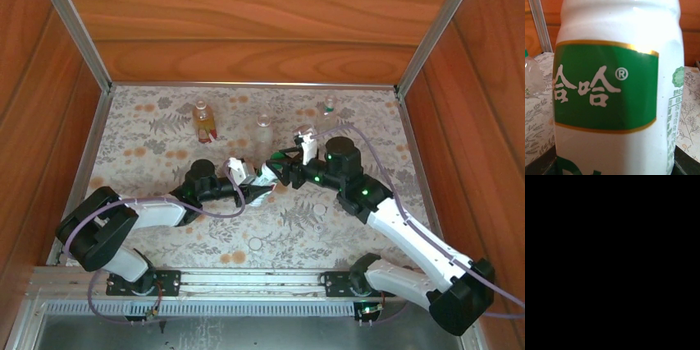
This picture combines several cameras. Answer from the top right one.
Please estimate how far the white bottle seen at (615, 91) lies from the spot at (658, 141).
Measured in 3D, the distance from the white bottle seen at (615, 91) to the spot at (658, 141) is 1.1 in.

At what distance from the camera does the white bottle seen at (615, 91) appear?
The distance between the lens and the white bottle seen at (615, 91) is 2.1 in.

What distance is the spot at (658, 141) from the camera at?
The spot at (658, 141) has a depth from the camera of 2.4 in.

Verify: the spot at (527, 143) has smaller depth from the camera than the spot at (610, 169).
No.

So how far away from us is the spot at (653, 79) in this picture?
The estimated depth of the spot at (653, 79) from the camera is 2.2 in.

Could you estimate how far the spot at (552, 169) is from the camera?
The distance from the camera to the spot at (552, 169) comes out to 2.4 in.

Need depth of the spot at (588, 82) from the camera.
The spot at (588, 82) is at a depth of 2.2 in.

